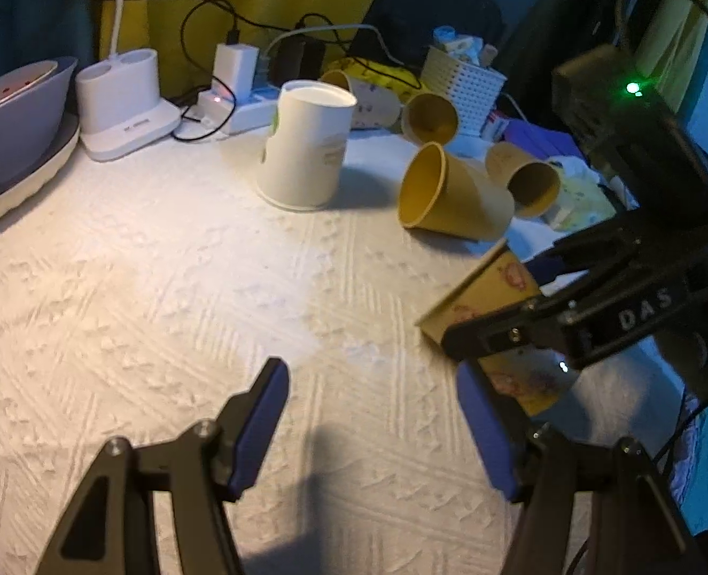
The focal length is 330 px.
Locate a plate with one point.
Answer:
[32, 190]

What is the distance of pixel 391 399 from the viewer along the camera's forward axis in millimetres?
160

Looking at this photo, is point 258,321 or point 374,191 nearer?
point 258,321

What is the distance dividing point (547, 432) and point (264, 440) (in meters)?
0.079

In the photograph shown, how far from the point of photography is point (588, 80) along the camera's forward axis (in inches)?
3.04

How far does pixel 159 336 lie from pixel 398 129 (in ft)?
1.167

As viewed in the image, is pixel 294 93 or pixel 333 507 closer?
pixel 333 507

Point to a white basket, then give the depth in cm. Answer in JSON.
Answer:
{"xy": [461, 87], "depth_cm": 37.8}

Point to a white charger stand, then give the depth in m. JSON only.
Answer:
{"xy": [124, 103], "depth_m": 0.218}

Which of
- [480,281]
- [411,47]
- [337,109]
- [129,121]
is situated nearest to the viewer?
[480,281]

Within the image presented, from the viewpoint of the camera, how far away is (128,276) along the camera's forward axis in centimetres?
15.7

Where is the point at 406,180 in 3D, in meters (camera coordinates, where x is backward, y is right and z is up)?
(-0.265, 0.044, 0.091)

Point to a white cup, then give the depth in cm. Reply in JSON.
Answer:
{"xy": [306, 146], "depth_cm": 20.2}

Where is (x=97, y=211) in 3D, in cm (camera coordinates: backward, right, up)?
(-17.7, -18.5, 5.4)

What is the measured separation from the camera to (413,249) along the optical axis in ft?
0.793

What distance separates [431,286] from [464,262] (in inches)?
1.89

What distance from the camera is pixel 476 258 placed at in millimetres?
257

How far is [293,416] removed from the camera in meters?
0.142

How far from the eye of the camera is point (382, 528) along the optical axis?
0.116 meters

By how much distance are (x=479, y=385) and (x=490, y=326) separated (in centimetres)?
4.4

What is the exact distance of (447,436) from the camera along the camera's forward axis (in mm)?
154
